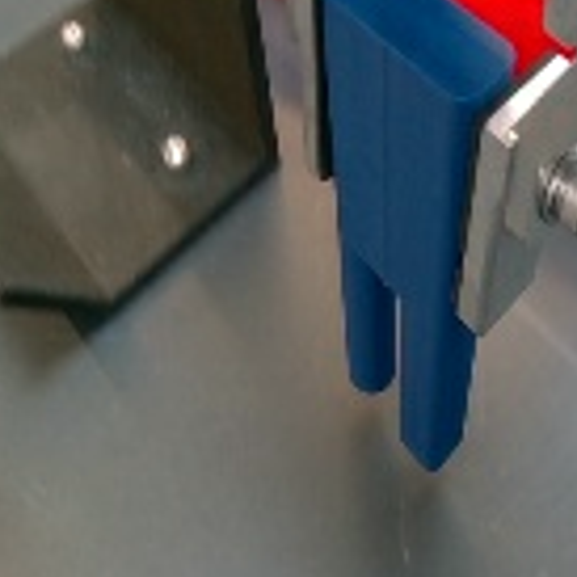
Question: Please tell me the depth of point (385, 402) as seen from the camera.
(A) 21.1 cm
(B) 14.9 cm
Answer: A

Question: Please tell me the depth of point (402, 162) as seen from the camera.
(A) 21.5 cm
(B) 12.5 cm
Answer: B

Question: Please tell me the depth of point (187, 271) as seen from the camera.
(A) 52.3 cm
(B) 24.5 cm
Answer: B

Question: Please tell me the depth of point (31, 10) as seen from the camera.
(A) 18.7 cm
(B) 10.7 cm
(C) 32.8 cm
(D) 6.1 cm
Answer: C

